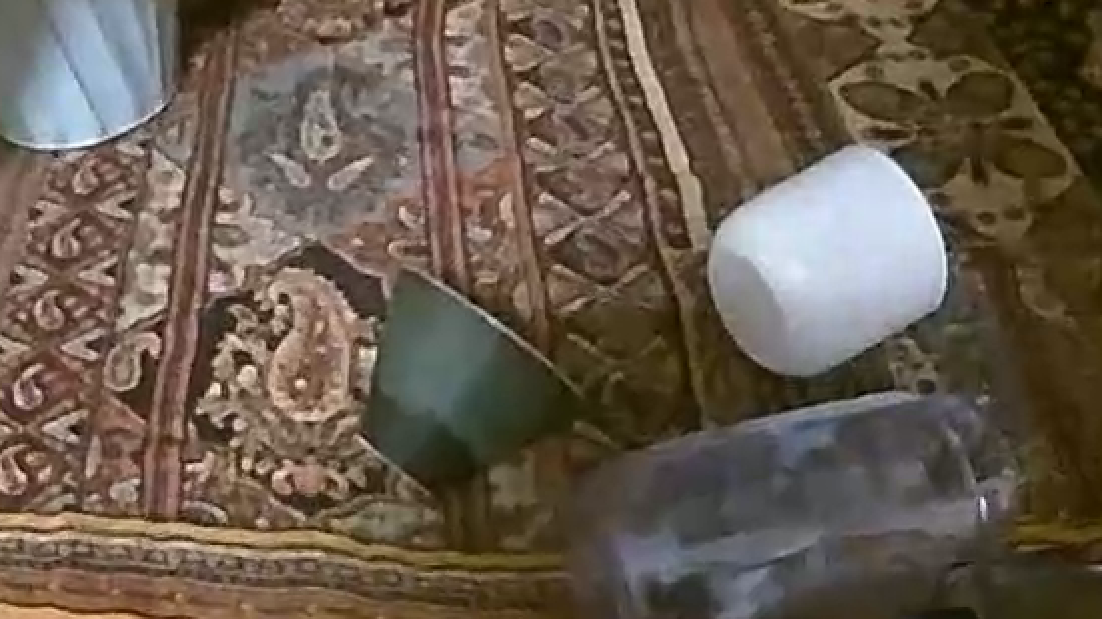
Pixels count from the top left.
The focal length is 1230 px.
Query: Turning the picture 90 degrees clockwise into portrait, which half would hold the sunflower vase, the bottom or top?
Result: top
Query: With pixel columns counted from the left edge, is the sunflower vase's column minus the centre column positive or negative?
Result: negative
Query: Which direction, left or right, would you tug the white cup at (831, 258) to get it nearer the middle of the image?
Result: left
Query: Sweeping the white cup at (831, 258) away from the dark green cup at (462, 378) means moving it which way in the image, left or right?
Result: right
Query: If y grows downward from the top of the photo, does the sunflower vase have a bigger y than the white cup at (831, 258)?
Result: no
